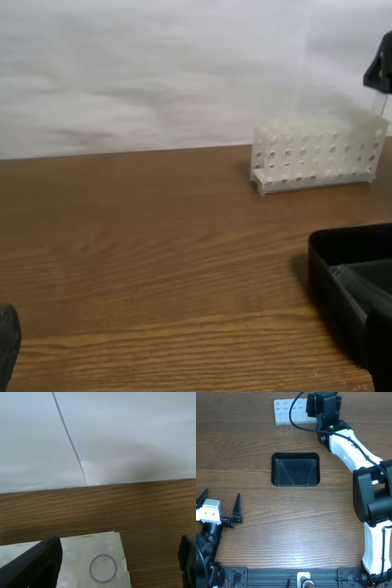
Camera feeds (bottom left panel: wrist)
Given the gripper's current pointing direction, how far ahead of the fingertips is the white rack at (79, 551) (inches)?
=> about 1.5 inches
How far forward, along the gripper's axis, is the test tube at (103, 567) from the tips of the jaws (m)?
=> about 0.026 metres
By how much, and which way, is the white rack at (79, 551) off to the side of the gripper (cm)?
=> left 3.6 centimetres
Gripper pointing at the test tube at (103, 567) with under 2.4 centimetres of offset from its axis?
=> no
